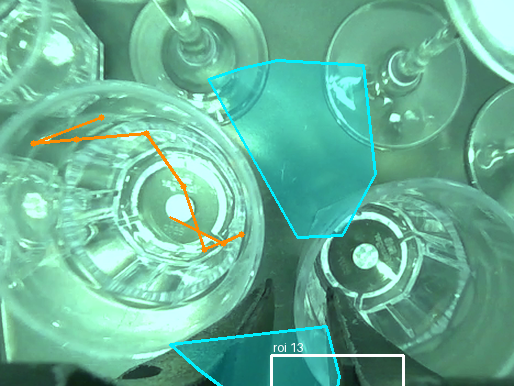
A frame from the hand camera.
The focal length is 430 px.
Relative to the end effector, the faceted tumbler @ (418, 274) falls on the right.
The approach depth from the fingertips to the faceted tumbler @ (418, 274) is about 5.1 cm.
